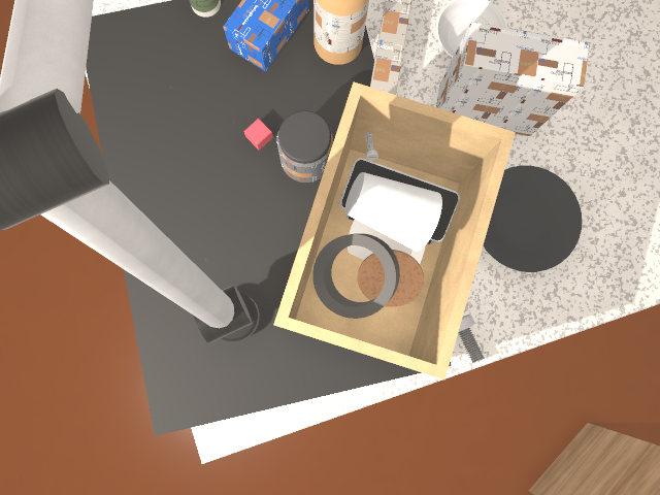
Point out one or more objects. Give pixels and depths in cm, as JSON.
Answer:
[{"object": "coaster", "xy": [406, 278], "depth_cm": 81.8}, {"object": "cup", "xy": [395, 208], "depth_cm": 72.1}, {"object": "jar", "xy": [304, 145], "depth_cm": 83.7}]

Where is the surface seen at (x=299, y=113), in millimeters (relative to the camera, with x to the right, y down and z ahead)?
(-41, -181, 843)

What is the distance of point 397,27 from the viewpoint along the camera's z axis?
36.87 inches

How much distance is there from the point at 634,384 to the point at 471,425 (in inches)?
19.79

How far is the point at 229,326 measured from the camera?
0.76m

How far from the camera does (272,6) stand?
90.5 centimetres

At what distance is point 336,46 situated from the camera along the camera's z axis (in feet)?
3.00

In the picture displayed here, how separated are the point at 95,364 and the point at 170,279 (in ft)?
4.74

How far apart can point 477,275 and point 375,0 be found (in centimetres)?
46.3

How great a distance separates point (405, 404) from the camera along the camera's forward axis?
1.82 m

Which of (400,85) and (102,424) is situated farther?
(102,424)

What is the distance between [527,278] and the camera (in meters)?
0.93

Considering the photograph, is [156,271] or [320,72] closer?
[156,271]

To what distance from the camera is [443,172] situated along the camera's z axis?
921 mm

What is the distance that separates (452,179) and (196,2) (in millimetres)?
468

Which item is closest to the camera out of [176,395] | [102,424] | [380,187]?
[380,187]

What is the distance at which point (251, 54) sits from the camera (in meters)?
0.94

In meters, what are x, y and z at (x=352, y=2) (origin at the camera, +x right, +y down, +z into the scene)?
(0.028, -0.312, 0.794)
